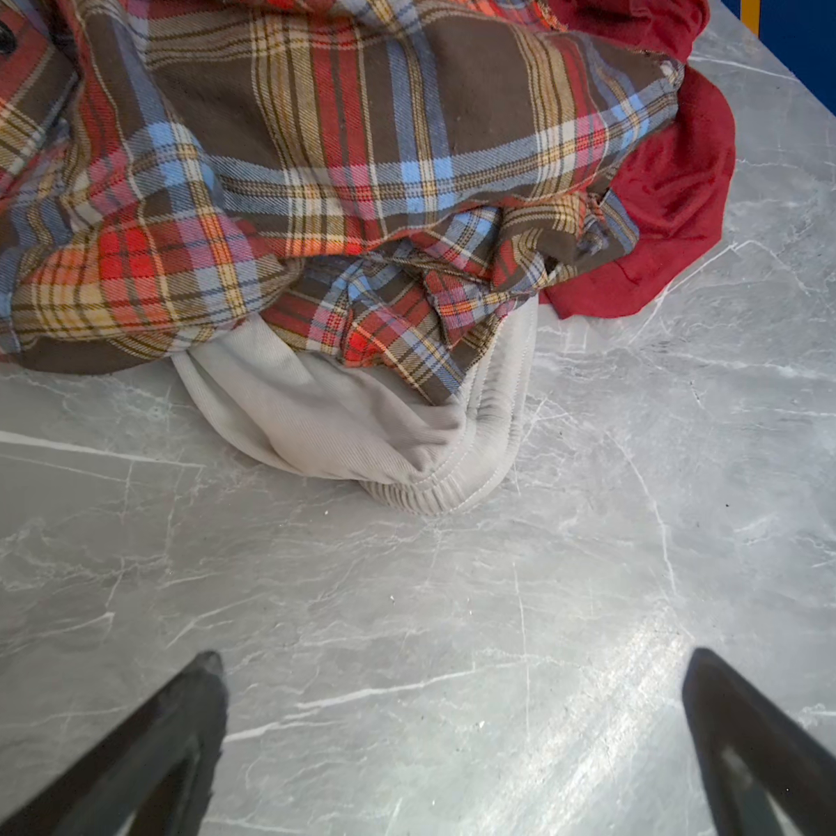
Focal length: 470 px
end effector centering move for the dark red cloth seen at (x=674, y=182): right 16.5 centimetres, up 7.4 centimetres
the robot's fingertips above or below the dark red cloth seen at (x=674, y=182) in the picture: below
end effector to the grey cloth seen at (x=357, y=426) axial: 12.5 centimetres
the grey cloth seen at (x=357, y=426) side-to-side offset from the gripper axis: left 4.5 centimetres
